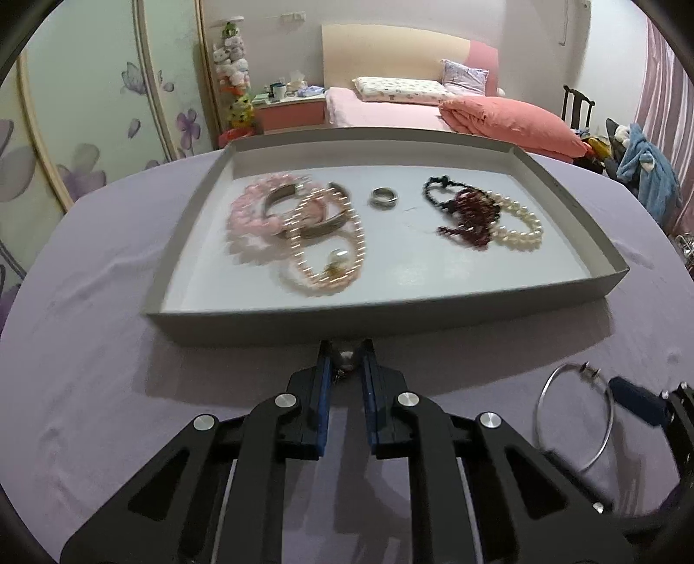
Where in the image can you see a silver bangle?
(572,416)

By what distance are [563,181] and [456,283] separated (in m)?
0.31

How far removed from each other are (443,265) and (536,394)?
0.323 feet

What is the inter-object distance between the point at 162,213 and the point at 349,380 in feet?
0.75

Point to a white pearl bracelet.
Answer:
[520, 226]

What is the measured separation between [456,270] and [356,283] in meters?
0.07

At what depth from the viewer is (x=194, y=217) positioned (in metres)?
0.16

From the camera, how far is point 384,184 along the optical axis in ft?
0.72

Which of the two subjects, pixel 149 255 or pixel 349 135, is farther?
pixel 349 135

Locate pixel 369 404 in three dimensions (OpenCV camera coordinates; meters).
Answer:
(0.008, 0.039, 0.080)

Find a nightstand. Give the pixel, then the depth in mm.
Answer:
(290, 108), 1478 mm

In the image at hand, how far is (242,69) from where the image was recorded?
1.30m

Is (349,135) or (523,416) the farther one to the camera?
(349,135)

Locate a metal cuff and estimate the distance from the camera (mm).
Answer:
[321,228], 173 mm

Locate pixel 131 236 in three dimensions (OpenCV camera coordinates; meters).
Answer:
(-0.203, -0.043, 0.190)

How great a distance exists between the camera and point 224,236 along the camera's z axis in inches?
7.04

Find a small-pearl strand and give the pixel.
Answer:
[329,256]

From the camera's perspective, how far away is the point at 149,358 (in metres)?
0.12

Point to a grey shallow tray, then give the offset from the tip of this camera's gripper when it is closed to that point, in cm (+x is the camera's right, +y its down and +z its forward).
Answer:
[243,323], offset (-4.3, -1.7, -2.4)

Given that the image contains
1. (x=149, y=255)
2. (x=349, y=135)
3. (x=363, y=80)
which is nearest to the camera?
(x=149, y=255)

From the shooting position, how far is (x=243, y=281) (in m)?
0.15

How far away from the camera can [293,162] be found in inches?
9.47

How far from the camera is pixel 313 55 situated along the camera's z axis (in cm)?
142.5
